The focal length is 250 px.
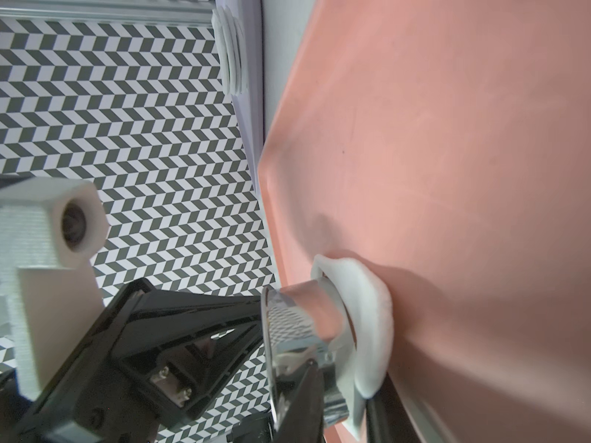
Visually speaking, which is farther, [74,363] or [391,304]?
[74,363]

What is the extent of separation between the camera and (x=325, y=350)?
0.09m

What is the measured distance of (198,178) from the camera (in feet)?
2.07

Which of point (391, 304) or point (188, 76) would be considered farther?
point (188, 76)

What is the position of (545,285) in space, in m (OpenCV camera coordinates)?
(0.042, 0.010, 0.036)

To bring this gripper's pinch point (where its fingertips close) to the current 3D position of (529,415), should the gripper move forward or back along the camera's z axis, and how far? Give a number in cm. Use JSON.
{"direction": "back", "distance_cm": 4.9}

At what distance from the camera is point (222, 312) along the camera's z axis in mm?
149

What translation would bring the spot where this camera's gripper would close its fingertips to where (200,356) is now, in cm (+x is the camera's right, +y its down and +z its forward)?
(-7.2, 2.8, 7.3)

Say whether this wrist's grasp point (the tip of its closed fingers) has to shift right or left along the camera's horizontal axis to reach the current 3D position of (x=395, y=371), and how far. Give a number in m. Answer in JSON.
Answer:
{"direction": "right", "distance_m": 0.027}

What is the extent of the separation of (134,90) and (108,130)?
9.5cm

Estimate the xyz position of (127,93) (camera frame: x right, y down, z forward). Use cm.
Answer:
(-34.3, -24.7, 56.6)

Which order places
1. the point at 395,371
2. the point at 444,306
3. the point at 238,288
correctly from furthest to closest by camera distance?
1. the point at 238,288
2. the point at 395,371
3. the point at 444,306

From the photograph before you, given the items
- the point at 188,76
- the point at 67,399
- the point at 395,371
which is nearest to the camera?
the point at 395,371

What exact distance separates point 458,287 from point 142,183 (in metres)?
0.67

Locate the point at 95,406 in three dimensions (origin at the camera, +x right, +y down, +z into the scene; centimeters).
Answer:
(-9.0, 7.8, 12.1)

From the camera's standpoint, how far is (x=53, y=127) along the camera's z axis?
0.55 metres

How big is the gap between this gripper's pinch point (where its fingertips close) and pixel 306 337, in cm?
1.3

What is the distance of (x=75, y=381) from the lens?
4.74 inches

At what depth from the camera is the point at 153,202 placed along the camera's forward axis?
2.019ft

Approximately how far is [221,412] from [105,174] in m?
0.67

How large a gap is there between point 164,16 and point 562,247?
720 mm

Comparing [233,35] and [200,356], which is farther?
[233,35]

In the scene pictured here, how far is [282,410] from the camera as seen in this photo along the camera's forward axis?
0.300 feet

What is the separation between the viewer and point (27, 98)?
53.2 cm

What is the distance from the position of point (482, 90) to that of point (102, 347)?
175 mm

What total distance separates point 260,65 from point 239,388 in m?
0.80

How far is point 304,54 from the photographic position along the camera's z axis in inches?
2.94
